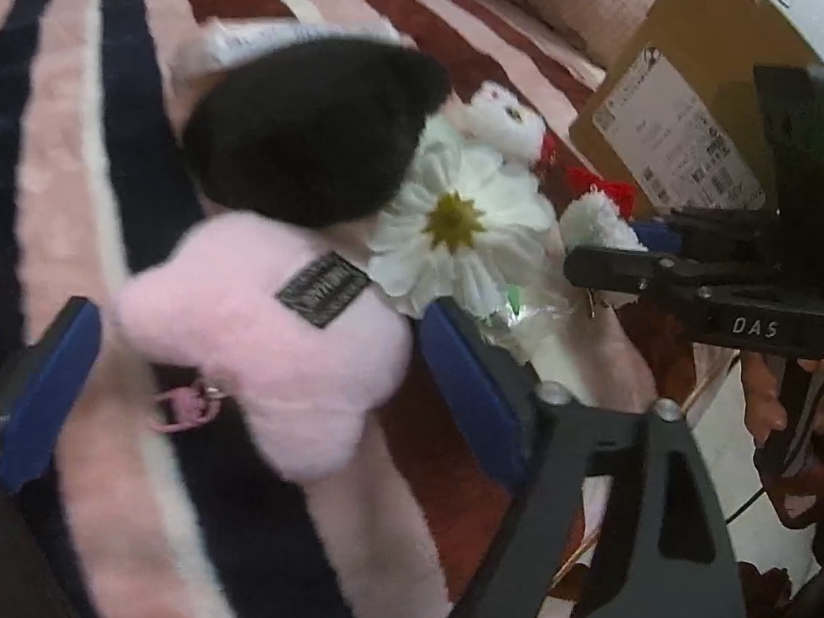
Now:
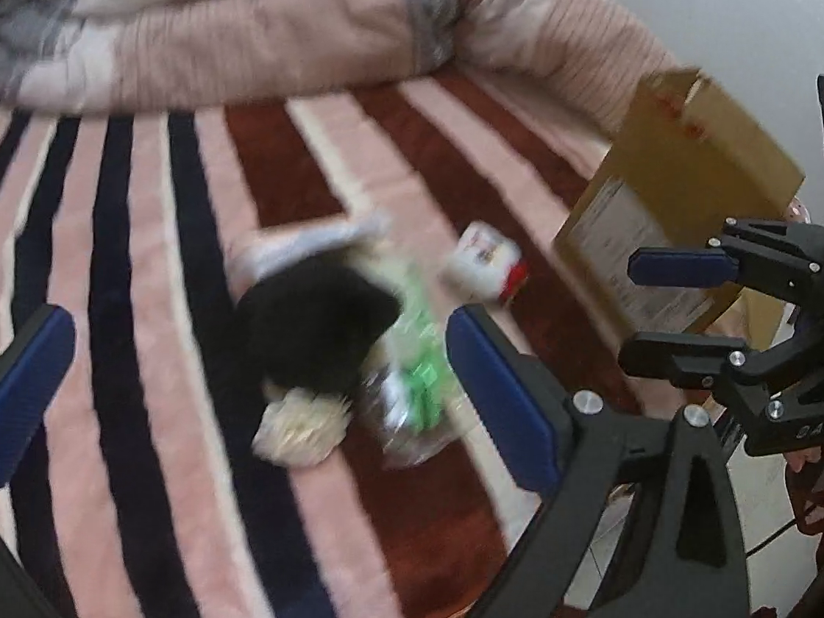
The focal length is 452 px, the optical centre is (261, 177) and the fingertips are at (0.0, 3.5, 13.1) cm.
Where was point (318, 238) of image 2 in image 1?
[311, 29]
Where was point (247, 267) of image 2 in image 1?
[203, 57]
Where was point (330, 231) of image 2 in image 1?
[330, 29]
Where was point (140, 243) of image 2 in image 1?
[48, 66]
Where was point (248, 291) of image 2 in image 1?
[204, 96]
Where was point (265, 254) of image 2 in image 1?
[231, 39]
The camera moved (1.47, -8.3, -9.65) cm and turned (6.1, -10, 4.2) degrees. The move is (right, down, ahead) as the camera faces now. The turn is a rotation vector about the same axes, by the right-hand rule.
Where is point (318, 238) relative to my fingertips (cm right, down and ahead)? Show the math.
Match in image 1: (311, 29)
Lens distortion: small
Corrected for the turn = (311, 29) rotated by (-6.1, 10, -4.2) degrees = (381, 71)
Shift in y = 71 - 238 = -167 px
Pixels from centre = 71 - 177 = -106 px
Depth = (focal length * move down - pixels from centre * move ahead) / shift = (452 * (-8.3) - (-106) * (-9.65)) / (-167) = (-3751.6 - 1022.9) / (-167) = -4774.5 / (-167) = 28.6 cm
Right of the camera = (x - centre x) * depth / focal length = (318 - 261) * 28.6 / 452 = 3.6 cm
Down from the camera = (y - centre y) * depth / focal length = (238 - 177) * 28.6 / 452 = 3.9 cm
From the fingertips = (right, down, depth) - fingertips = (3.6, 3.9, 28.6) - (0.0, 3.5, 13.1) = (3.6, 0.4, 15.5) cm
Would closing now pinch that exact spot? no
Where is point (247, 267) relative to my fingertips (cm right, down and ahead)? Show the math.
Match in image 1: (203, 57)
Lens distortion: small
Corrected for the turn = (203, 57) rotated by (-6.1, 10, -4.2) degrees = (276, 110)
Shift in y = 110 - 267 = -157 px
Pixels from centre = 110 - 177 = -67 px
Depth = (focal length * move down - pixels from centre * move ahead) / shift = (452 * (-8.3) - (-67) * (-9.65)) / (-157) = (-3751.6 - 646.55) / (-157) = -4398.15 / (-157) = 28.0 cm
Right of the camera = (x - centre x) * depth / focal length = (247 - 261) * 28.0 / 452 = -0.9 cm
Down from the camera = (y - centre y) * depth / focal length = (267 - 177) * 28.0 / 452 = 5.6 cm
From the fingertips = (right, down, depth) - fingertips = (-0.9, 5.6, 28.0) - (0.0, 3.5, 13.1) = (-0.9, 2.1, 14.9) cm
Would closing now pinch that exact spot? no
